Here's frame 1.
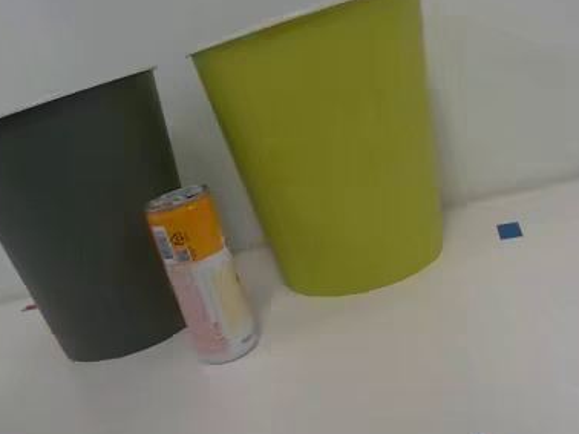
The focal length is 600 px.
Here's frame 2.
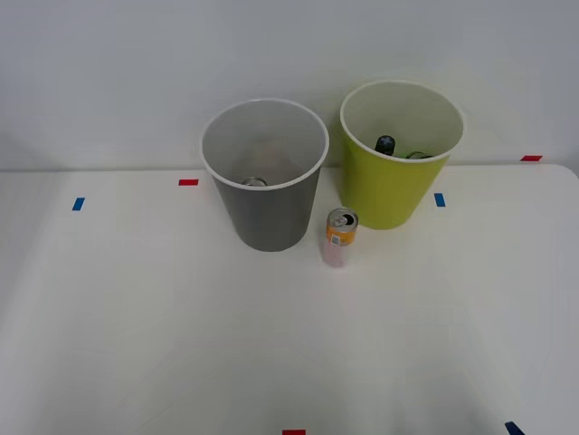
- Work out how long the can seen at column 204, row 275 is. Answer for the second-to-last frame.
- 13.9 cm
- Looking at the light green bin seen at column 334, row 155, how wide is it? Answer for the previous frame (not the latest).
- 16.5 cm
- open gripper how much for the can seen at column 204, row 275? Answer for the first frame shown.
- 5.0 cm
